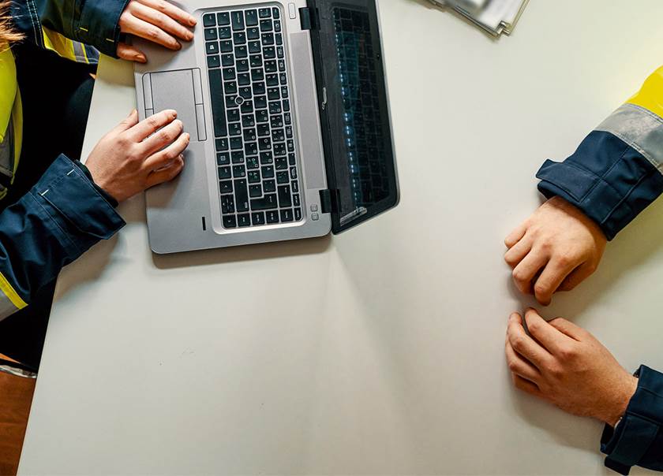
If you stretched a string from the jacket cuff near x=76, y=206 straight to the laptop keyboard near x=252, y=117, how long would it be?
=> 24.8 cm
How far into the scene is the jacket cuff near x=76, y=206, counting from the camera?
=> 108.6 cm
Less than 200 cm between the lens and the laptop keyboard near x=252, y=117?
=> Yep
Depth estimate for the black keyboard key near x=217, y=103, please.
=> 112.3 cm
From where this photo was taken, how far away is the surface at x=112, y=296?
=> 110.1 cm
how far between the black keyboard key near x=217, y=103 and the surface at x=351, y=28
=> 19.8 cm
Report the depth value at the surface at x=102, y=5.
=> 114.1 cm
